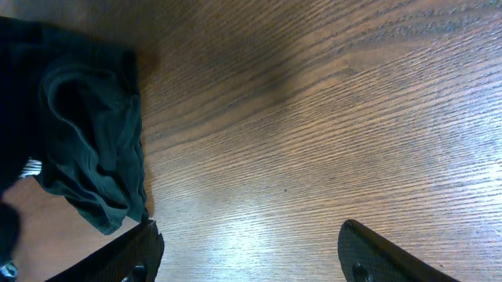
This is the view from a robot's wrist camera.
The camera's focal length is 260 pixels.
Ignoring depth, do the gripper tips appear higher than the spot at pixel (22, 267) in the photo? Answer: Yes
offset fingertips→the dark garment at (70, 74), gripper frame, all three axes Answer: Left: 12.1 cm / up: 4.1 cm / forward: 10.1 cm
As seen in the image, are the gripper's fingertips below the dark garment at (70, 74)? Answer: Yes
